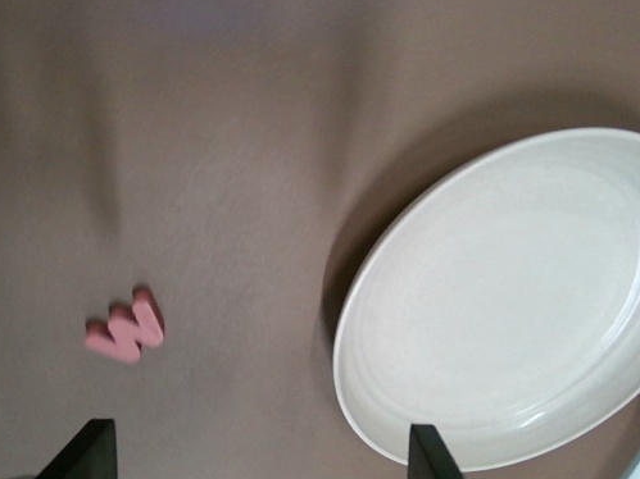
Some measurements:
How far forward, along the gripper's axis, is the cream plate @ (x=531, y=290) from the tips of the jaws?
9.8 cm

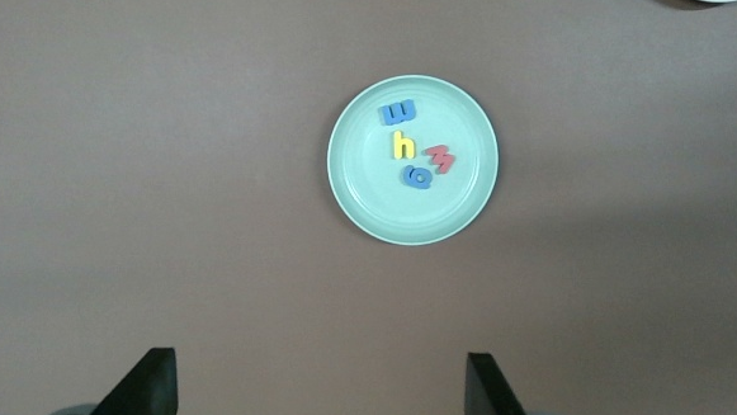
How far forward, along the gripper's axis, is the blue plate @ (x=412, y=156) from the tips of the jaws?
43.7 cm

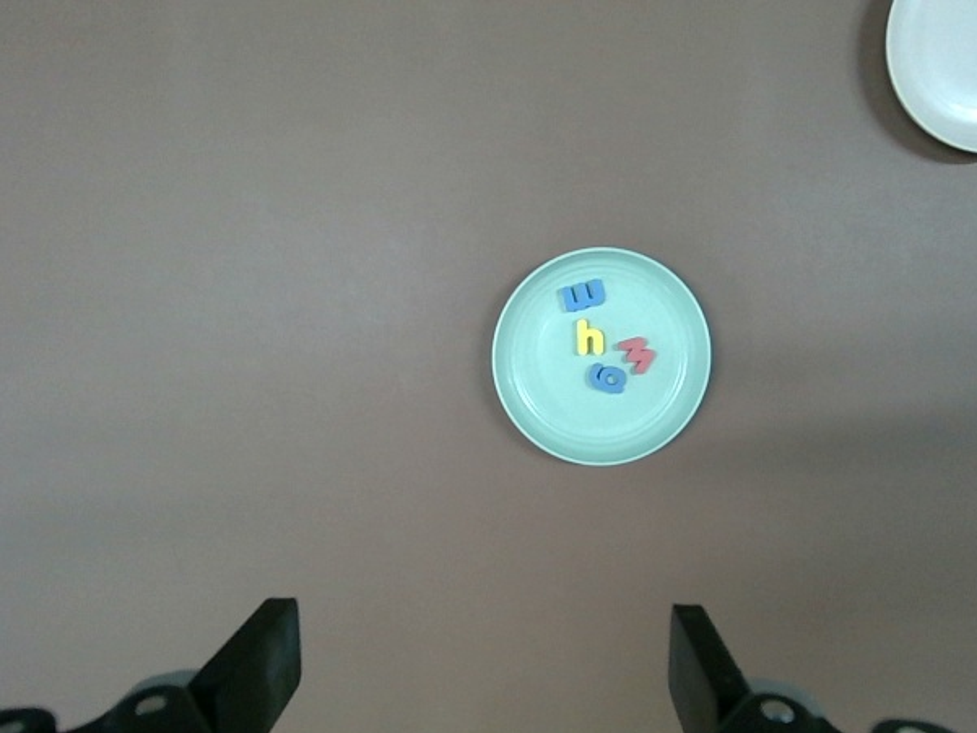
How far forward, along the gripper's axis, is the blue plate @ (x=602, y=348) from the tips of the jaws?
43.4 cm

